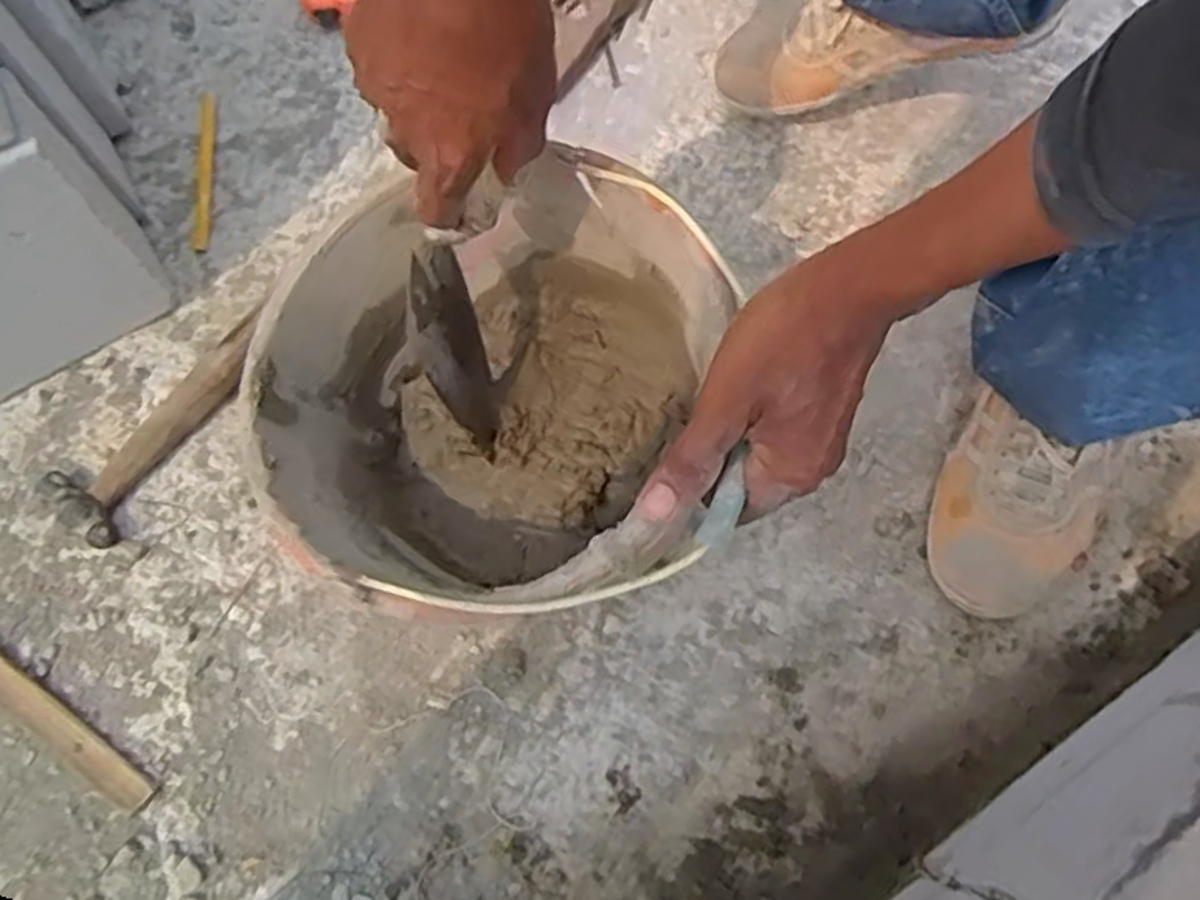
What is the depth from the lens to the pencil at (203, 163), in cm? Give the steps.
Opposite edges: (211, 94), (199, 254)
Real size across the view ≈ 14.7 cm
Size in pixels = √((211 − 199)² + (254 − 94)²) = 160 px
Focal length ≈ 890 px
Depth = focal length × real size / size in pixels = 890 × 14.7 / 160 = 81.8 cm
